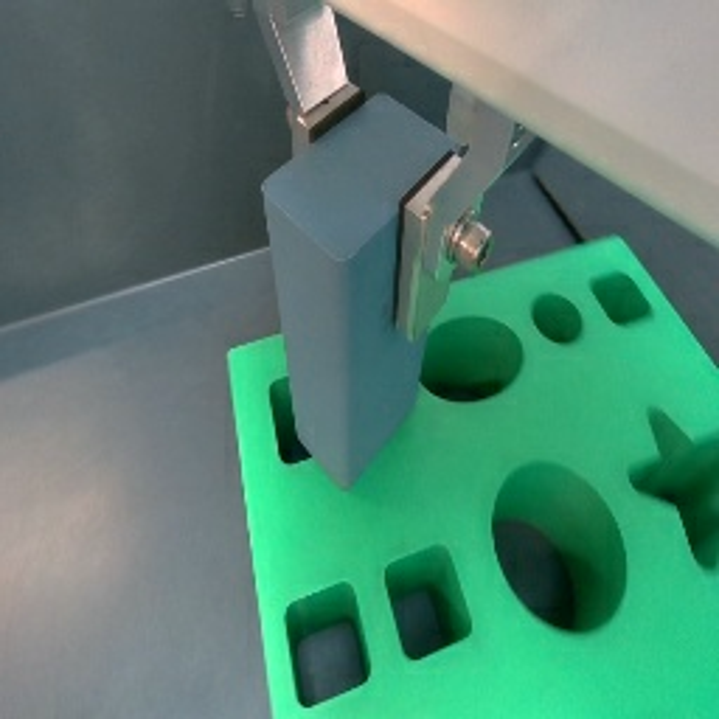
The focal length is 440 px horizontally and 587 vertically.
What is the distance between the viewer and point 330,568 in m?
0.168

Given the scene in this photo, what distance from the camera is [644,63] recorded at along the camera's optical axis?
0.058m

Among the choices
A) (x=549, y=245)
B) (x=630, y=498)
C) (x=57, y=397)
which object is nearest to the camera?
(x=630, y=498)

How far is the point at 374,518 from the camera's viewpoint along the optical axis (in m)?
0.177

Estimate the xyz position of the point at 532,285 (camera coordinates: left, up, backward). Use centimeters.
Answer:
(-9.8, 3.0, -23.6)

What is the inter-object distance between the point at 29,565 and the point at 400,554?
0.185 m

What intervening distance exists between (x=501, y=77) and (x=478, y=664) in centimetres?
14.3

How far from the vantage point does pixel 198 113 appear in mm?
264

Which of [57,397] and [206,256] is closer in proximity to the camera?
[57,397]

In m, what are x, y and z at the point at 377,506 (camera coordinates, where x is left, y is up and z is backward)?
(-0.011, -0.045, -0.179)

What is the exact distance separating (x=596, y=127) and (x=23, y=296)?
32.6cm

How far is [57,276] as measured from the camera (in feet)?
0.918

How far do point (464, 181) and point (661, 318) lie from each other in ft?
0.585

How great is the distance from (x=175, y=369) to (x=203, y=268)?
6.5 centimetres

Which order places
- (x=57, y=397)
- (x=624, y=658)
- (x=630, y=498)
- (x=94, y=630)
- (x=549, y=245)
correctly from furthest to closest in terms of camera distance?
1. (x=549, y=245)
2. (x=57, y=397)
3. (x=94, y=630)
4. (x=630, y=498)
5. (x=624, y=658)

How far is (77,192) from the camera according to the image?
26.1 cm

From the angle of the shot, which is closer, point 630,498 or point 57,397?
point 630,498

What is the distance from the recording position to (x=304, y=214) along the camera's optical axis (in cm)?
11.2

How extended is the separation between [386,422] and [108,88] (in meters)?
0.210

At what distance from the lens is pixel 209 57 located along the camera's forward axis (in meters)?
0.252

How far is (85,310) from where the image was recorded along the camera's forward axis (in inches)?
11.42

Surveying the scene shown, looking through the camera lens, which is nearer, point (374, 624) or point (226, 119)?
point (374, 624)

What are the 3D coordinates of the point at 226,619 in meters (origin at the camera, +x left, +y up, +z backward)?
(0.059, -0.092, -0.205)
